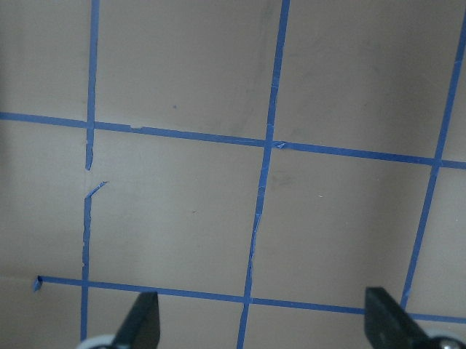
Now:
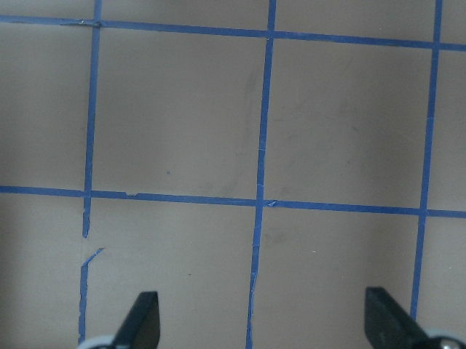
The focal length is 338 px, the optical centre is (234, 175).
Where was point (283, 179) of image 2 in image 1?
[295, 120]
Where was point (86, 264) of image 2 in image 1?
[89, 196]
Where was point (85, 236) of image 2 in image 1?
[88, 168]
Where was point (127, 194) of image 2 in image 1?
[132, 127]
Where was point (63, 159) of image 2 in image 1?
[65, 87]
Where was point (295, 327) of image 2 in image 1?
[295, 268]
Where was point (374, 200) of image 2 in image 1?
[388, 147]
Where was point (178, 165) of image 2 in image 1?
[185, 99]
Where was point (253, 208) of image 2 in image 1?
[262, 149]
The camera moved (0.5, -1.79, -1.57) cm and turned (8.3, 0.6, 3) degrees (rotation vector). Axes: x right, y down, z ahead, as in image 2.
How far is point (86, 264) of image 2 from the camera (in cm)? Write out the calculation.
In image 1: (89, 196)
Lens distortion: small
Without the rotation = (89, 196) rotated by (-8.3, -0.6, -3) degrees = (84, 254)
Parallax in y = 254 - 264 = -10 px
Pixels from centre = 254 - 175 = 79 px
Depth = (focal length × move down - pixels from centre × move ahead) / parallax = (338 × (-1.79) - 79 × (-1.57)) / (-10) = (-605.02 - (-124.03)) / (-10) = -480.99 / (-10) = 48.1 cm
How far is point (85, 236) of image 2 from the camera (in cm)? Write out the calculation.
In image 1: (88, 168)
Lens distortion: small
Without the rotation = (88, 168) rotated by (-8.3, -0.6, -3) degrees = (84, 225)
Parallax in y = 225 - 236 = -11 px
Pixels from centre = 225 - 175 = 50 px
Depth = (focal length × move down - pixels from centre × move ahead) / parallax = (338 × (-1.79) - 50 × (-1.57)) / (-11) = (-605.02 - (-78.5)) / (-11) = -526.52 / (-11) = 47.9 cm
